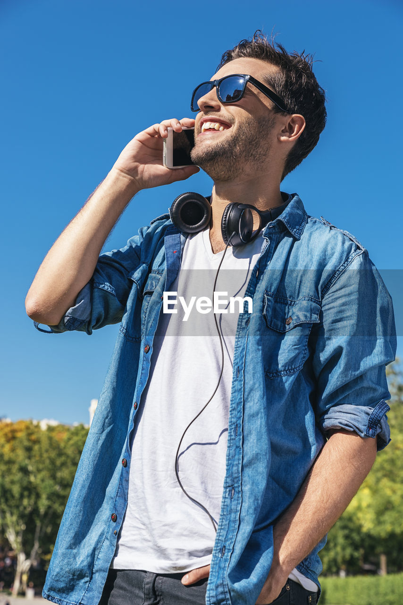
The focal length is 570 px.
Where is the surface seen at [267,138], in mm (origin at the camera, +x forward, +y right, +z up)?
(3562, 412, 1018)

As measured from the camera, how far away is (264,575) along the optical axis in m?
2.25

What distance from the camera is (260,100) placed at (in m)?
3.59

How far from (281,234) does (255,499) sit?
4.69ft

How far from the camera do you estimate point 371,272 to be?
2.88 m

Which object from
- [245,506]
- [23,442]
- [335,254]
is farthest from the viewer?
[23,442]

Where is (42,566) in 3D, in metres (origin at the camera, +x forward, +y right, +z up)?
(56.31, -15.58, -25.91)

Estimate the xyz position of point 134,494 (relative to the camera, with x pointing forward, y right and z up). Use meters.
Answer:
(2.72, -0.32, -0.91)

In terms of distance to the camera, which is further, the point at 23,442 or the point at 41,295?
the point at 23,442

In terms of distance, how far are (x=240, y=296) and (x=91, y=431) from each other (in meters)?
1.03

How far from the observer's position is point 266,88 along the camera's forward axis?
361 centimetres

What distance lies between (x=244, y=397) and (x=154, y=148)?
1.77 metres

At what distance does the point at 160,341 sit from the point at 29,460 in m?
51.0

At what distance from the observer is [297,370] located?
275cm

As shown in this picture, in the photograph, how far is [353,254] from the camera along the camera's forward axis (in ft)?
9.56

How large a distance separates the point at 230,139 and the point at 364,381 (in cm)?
162

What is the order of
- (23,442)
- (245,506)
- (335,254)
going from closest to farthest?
(245,506)
(335,254)
(23,442)

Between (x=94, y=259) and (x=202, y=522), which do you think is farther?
(x=94, y=259)

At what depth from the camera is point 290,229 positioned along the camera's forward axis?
314cm

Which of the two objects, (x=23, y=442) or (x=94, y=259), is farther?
(x=23, y=442)

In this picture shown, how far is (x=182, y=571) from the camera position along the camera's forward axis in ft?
7.97

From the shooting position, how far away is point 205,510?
253 centimetres

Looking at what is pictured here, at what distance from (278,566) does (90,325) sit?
62.3 inches
